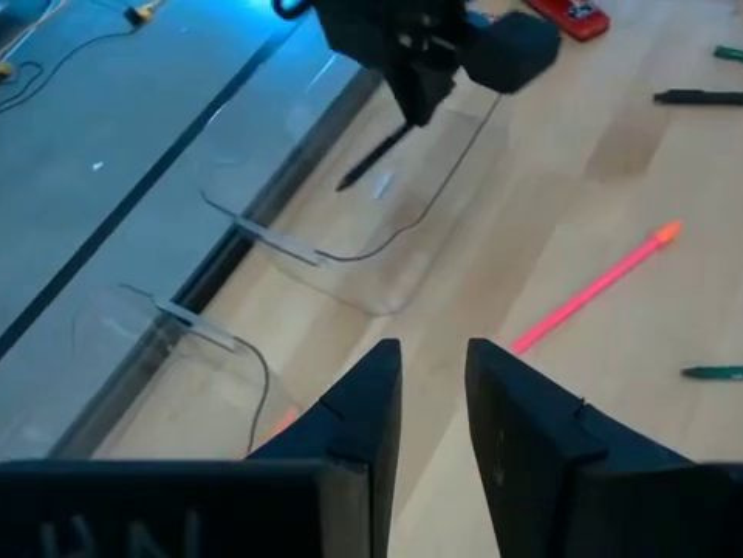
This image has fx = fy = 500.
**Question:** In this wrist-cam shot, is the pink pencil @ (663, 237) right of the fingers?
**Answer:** yes

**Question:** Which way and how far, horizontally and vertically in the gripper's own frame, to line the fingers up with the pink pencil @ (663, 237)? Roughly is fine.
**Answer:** right 209 millimeters, then down 45 millimeters

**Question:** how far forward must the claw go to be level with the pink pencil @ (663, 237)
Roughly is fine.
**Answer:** 290 millimeters

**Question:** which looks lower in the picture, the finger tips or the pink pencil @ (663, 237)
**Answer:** the finger tips

